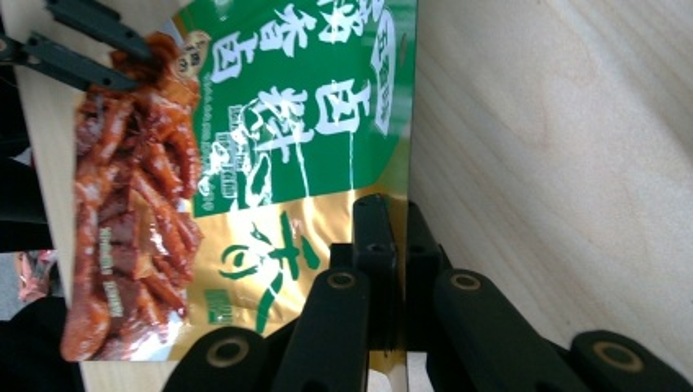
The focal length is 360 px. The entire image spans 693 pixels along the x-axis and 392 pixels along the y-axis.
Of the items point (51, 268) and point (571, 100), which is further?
point (51, 268)

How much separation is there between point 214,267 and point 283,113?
6.7 cm

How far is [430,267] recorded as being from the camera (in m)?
0.076

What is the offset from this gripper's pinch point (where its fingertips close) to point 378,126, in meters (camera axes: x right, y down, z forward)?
(0.001, -0.029, 0.001)

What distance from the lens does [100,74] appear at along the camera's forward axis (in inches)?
6.13

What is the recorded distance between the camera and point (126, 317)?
0.164 m

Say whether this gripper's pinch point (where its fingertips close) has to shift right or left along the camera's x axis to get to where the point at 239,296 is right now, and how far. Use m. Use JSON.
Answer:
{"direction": "left", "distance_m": 0.051}

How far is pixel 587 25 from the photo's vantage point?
10.6cm

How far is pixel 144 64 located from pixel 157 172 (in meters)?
0.064

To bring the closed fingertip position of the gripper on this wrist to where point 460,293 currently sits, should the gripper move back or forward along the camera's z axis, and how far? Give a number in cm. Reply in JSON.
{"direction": "back", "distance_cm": 4.6}

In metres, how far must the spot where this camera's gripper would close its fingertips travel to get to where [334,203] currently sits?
0.020

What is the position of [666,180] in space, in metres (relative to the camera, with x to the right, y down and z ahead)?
(0.085, -0.004, 0.094)

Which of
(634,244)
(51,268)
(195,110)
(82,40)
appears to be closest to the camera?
(634,244)

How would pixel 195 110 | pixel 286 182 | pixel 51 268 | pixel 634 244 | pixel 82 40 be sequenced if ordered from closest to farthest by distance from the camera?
pixel 634 244
pixel 286 182
pixel 195 110
pixel 82 40
pixel 51 268

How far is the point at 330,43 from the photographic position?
0.133 metres

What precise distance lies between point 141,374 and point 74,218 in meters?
0.103

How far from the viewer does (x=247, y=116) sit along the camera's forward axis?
142mm

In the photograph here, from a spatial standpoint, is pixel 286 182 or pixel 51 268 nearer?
pixel 286 182

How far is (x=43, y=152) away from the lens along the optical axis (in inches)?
9.06

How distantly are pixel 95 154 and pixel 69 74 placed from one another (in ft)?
0.137

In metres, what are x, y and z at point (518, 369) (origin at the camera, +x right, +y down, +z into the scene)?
(0.023, 0.024, 0.048)

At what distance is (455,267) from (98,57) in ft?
0.775

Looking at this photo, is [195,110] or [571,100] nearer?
[571,100]

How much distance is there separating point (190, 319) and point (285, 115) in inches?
3.71

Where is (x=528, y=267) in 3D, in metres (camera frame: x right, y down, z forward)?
(0.055, 0.021, 0.106)

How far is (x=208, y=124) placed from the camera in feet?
0.493

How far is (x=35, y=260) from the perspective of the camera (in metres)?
1.218
